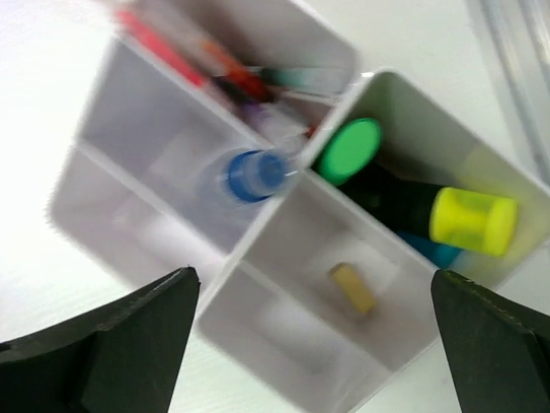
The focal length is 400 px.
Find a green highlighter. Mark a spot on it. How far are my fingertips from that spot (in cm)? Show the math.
Where the fingertips would meet: pixel (312, 277), depth ≈ 14.9 cm
Green highlighter: pixel (348, 150), depth ≈ 15.4 cm
Forward = object depth - fingertip depth = 15.4 - 14.9 = 0.5 cm
Right of the fingertips ≈ 1.4 cm
Down from the fingertips ≈ -4.8 cm
Straight-line distance = √(forward² + right² + down²) = √(0.5² + 1.4² + (-4.8)²) = 5.0 cm
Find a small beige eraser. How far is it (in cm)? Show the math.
Position in the image: (354, 287)
Opposite edges: (336, 265), (372, 308)
Apparent span = √((372 - 336)² + (308 - 265)²) = 56 px
Real span ≈ 3.9 cm
Depth = focal length · real span / apparent span = 400 · 3.9 / 56 = 27.9 cm
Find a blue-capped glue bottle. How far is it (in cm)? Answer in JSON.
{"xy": [255, 175], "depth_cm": 15.1}
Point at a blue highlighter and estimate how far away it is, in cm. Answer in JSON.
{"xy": [438, 252], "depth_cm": 19.8}
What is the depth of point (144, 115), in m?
0.214
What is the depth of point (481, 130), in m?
0.284
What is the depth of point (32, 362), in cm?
6.6
